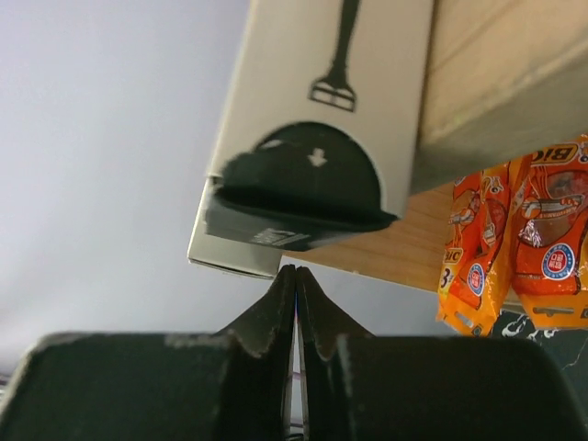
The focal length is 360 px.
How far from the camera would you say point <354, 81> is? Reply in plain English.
From where the picture was taken, point <354, 81> is about 6.0 centimetres away.

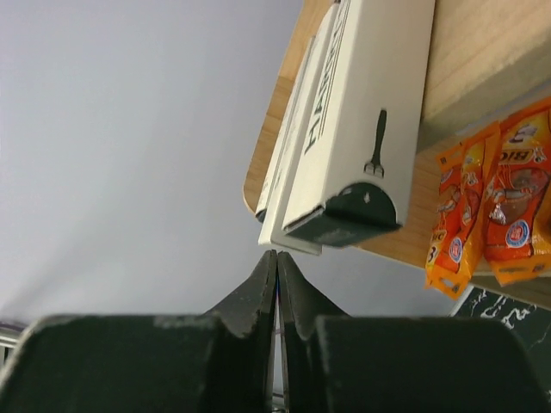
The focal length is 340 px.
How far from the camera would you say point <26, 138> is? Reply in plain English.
From where the picture was taken, point <26, 138> is about 58.7 centimetres away.

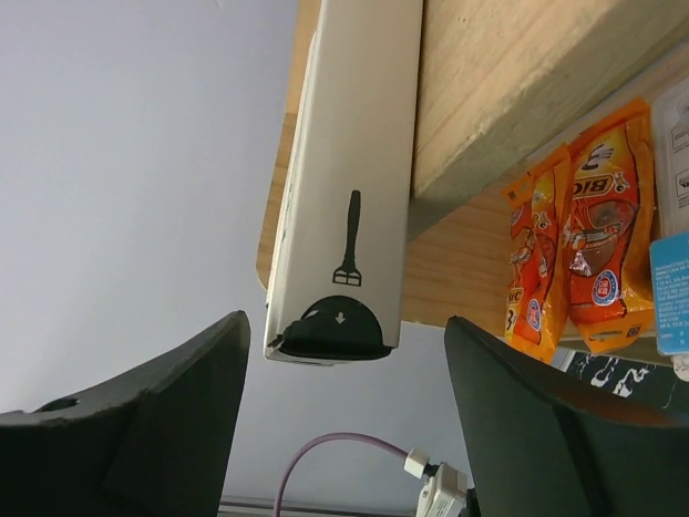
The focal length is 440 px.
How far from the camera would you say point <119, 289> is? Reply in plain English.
From where the picture was taken, point <119, 289> is about 62.5 centimetres away.

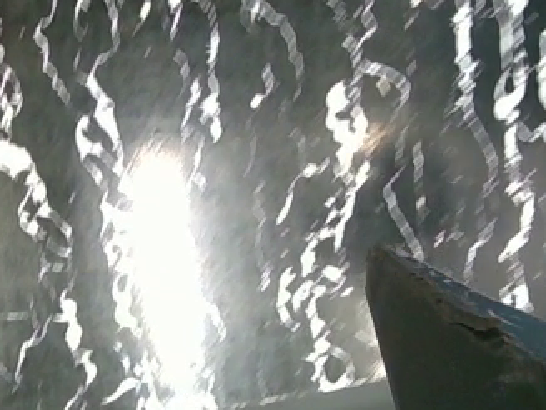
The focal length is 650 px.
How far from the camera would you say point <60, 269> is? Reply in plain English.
From where the picture was taken, point <60, 269> is about 38.2 centimetres away.

